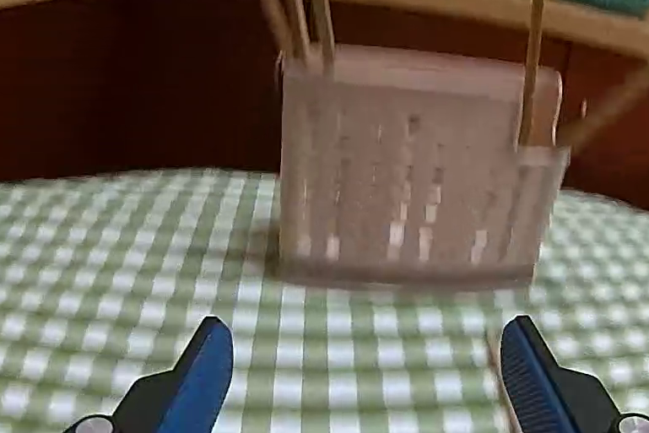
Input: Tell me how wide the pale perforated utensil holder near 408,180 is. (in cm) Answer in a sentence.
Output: The true width of the pale perforated utensil holder near 408,180 is 17.8 cm.
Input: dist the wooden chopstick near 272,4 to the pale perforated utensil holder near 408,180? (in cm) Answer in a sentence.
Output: The segment joining the wooden chopstick near 272,4 and the pale perforated utensil holder near 408,180 has a length of 12.7 cm.
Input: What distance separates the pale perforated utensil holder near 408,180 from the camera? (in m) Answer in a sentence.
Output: The pale perforated utensil holder near 408,180 appears at a camera distance of 0.307 m.
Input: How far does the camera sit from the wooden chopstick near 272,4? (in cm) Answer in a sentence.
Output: In this image, the depth of the wooden chopstick near 272,4 is roughly 25.6 cm.
